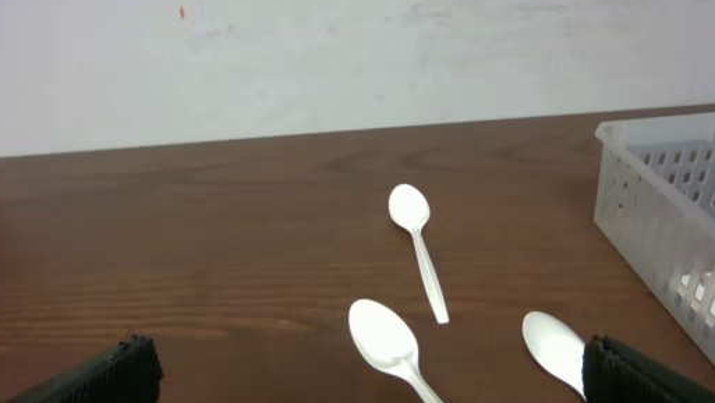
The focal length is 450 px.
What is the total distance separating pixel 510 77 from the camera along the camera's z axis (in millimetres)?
563

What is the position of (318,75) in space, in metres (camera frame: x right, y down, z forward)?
(-0.048, -0.155, 0.562)

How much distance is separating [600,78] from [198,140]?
528mm

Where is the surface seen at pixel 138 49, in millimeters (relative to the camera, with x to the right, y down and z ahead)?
(-265, -184, 549)

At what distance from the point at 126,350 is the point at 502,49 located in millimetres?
551

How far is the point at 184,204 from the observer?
1.592ft

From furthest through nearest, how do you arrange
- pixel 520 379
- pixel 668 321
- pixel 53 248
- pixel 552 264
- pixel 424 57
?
pixel 424 57 > pixel 53 248 > pixel 552 264 > pixel 668 321 > pixel 520 379

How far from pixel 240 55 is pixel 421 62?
0.723ft

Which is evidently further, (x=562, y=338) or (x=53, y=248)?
(x=53, y=248)

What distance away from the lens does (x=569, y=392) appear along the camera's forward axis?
0.265m

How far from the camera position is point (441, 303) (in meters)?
0.334

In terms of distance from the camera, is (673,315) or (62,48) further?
(62,48)

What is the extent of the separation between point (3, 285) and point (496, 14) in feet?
1.865

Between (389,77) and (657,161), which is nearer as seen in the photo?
(657,161)

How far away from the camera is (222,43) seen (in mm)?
544

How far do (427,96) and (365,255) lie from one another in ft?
0.894

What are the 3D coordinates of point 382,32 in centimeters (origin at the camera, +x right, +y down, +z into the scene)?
(3.0, -20.0, 53.5)

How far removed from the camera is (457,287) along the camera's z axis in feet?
1.135

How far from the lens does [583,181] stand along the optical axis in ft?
1.499

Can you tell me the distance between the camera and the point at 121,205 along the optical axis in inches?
19.43

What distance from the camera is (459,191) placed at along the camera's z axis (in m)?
0.462

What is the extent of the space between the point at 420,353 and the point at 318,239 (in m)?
0.154

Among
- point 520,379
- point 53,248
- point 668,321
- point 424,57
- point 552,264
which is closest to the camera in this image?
point 520,379
